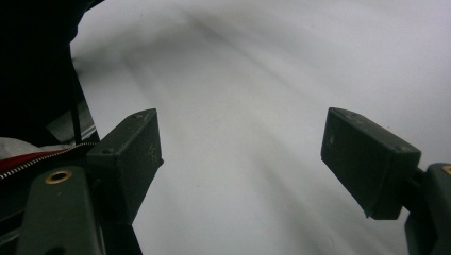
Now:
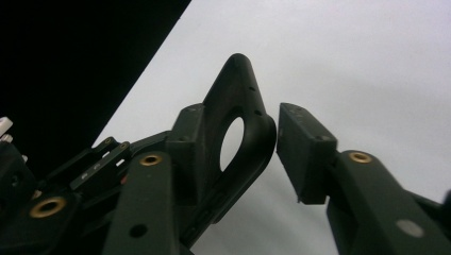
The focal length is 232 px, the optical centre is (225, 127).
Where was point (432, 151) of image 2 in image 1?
[372, 13]
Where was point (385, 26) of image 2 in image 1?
out of view
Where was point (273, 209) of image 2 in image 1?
[251, 42]
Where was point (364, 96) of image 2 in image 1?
out of view
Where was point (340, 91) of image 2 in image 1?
out of view
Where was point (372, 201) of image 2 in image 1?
on the gripper
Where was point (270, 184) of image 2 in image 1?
[253, 29]
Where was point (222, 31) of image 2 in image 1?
out of view
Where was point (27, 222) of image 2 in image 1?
on the gripper
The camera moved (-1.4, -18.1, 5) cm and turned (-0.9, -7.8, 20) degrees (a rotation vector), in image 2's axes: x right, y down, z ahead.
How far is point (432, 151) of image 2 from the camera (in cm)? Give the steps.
In image 1: (372, 13)
Lens distortion: small
Corrected for the turn = (372, 13) rotated by (0.9, 7.8, -20) degrees = (366, -56)
Parallax in y = -56 - 151 = -207 px
Pixels from centre = -56 - 127 = -183 px
Depth = (focal length · move down - pixels from centre · move ahead) / parallax = (232 · (-18.1) - (-183) · 5) / (-207) = (-4199.2 - (-915)) / (-207) = -3284.2 / (-207) = 15.9 cm
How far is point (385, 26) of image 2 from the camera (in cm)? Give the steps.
In image 1: out of view, so can't triangulate
Depth by eye ≈ 21.3 cm
